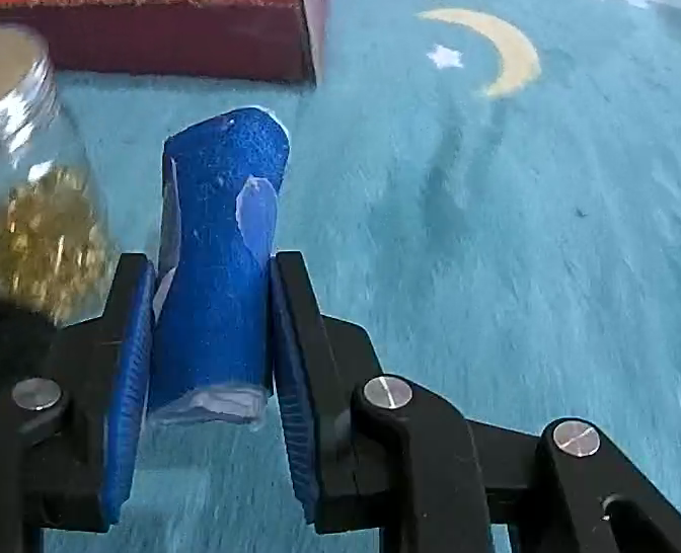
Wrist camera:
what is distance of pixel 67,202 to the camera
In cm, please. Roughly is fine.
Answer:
I'd estimate 14 centimeters.
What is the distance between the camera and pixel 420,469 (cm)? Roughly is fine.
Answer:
It's 7 centimeters away.
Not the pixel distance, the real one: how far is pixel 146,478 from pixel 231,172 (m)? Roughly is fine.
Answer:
About 0.08 meters.
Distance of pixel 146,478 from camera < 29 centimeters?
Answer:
Yes.
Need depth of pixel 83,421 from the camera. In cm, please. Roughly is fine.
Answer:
It's roughly 8 centimeters from the lens.
